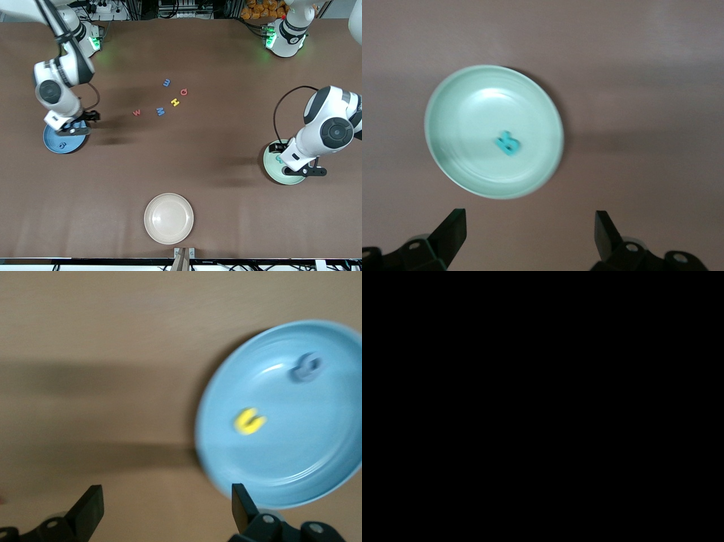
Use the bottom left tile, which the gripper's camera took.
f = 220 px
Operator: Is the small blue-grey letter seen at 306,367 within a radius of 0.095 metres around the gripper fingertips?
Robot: no
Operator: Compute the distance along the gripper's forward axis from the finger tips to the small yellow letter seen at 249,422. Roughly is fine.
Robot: around 7 centimetres
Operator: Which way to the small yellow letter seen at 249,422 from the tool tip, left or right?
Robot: right
